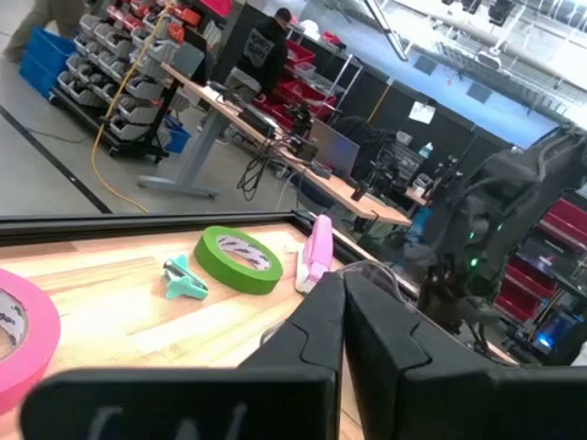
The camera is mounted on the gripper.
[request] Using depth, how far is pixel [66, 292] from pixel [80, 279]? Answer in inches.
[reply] 0.9
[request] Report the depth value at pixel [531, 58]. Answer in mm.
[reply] 4028
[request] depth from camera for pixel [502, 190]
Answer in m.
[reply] 0.512
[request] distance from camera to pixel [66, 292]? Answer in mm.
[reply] 346
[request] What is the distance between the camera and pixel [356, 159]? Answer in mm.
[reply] 2353
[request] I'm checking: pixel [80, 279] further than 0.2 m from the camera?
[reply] Yes.
